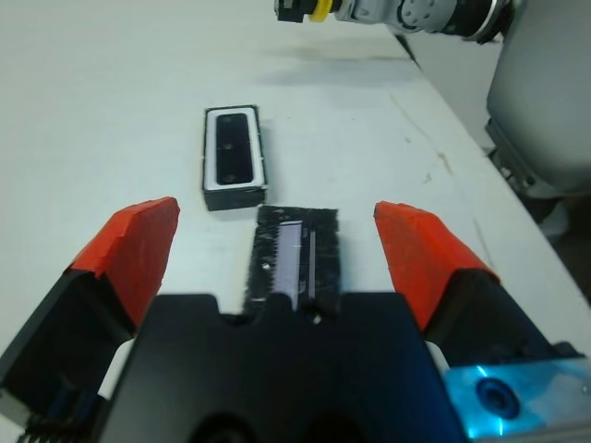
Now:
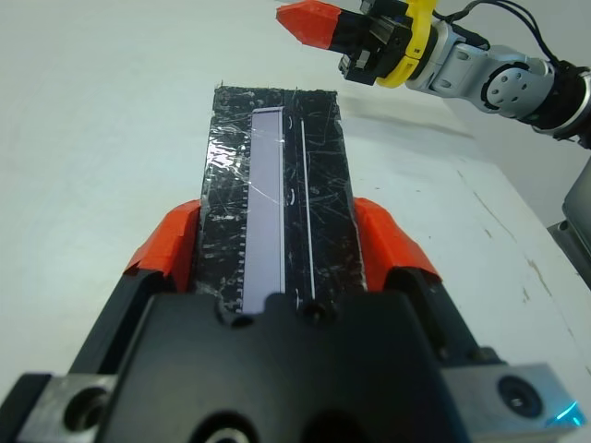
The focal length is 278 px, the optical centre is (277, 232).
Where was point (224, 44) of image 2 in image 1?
[186, 24]
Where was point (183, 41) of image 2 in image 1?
[150, 30]
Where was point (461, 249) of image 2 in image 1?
[381, 156]
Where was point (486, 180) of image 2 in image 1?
[415, 96]
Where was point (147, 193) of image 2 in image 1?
[147, 162]
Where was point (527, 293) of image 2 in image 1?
[431, 176]
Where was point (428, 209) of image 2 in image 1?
[360, 130]
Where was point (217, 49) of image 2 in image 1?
[180, 30]
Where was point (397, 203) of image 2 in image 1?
[334, 131]
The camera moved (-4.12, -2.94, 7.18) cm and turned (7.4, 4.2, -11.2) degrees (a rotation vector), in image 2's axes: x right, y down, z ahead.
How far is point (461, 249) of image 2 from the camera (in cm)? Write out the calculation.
Same point in image 1: (381, 156)
Lens distortion: small
Corrected for the turn = (381, 156) rotated by (-7.4, -4.2, 11.2) degrees = (365, 213)
Shift in x = 365 - 461 = -96 px
Pixels from centre = 365 - 277 = 88 px
Depth = (focal length * move right - pixels from centre * move ahead) / shift = (278 * (-4.12) - 88 * 7.18) / (-96) = (-1145.36 - 631.84) / (-96) = -1777.2 / (-96) = 18.5 cm
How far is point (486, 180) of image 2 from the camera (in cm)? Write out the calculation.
Same point in image 1: (415, 96)
Lens distortion: small
Corrected for the turn = (415, 96) rotated by (-7.4, -4.2, 11.2) degrees = (403, 166)
Shift in x = 403 - 486 = -83 px
Pixels from centre = 403 - 277 = 126 px
Depth = (focal length * move right - pixels from centre * move ahead) / shift = (278 * (-4.12) - 126 * 7.18) / (-83) = (-1145.36 - 904.68) / (-83) = -2050.04 / (-83) = 24.7 cm
